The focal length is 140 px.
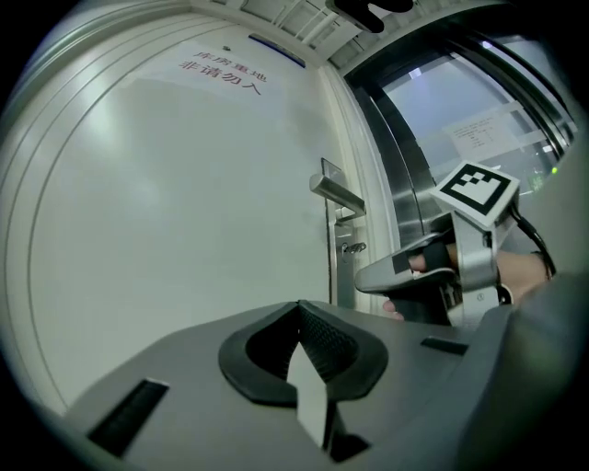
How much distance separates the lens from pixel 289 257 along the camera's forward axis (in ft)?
0.619

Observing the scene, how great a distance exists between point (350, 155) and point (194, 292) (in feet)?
1.366

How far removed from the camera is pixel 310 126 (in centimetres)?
28.1

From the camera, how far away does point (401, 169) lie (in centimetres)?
49.7

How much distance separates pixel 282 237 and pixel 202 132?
7.00 inches

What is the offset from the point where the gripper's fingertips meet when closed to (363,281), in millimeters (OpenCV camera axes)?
(62, -6, 22)

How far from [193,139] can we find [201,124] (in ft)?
0.098

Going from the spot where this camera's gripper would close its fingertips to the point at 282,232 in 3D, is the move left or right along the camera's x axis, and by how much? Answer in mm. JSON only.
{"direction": "left", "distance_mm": 26}

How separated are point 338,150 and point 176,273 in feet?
1.356

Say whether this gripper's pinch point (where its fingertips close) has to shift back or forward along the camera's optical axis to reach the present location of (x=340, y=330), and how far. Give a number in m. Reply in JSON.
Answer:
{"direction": "back", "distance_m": 0.046}

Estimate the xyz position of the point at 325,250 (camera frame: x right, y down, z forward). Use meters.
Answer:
(0.050, 0.027, 0.233)

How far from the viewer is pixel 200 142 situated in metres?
0.134

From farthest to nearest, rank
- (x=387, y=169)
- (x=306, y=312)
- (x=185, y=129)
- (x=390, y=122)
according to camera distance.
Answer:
(x=390, y=122) > (x=387, y=169) > (x=185, y=129) > (x=306, y=312)

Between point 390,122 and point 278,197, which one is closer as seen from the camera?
point 278,197

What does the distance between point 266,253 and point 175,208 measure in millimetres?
113

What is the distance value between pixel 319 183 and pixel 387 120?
0.904m

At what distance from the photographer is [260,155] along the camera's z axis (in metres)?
0.188

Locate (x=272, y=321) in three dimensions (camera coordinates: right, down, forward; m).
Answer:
(-0.014, 0.052, 0.074)

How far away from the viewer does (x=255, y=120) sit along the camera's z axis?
0.191 meters

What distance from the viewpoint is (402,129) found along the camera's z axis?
525 mm

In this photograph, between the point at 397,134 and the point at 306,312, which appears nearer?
the point at 306,312

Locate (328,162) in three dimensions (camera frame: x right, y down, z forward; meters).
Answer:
(0.071, -0.161, 0.283)

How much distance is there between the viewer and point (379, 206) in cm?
31.4

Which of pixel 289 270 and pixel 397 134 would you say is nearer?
pixel 289 270

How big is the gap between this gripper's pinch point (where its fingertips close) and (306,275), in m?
0.091

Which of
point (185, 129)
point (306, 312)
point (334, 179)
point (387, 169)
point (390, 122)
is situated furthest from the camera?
point (390, 122)

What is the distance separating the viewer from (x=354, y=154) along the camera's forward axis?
1.061 feet
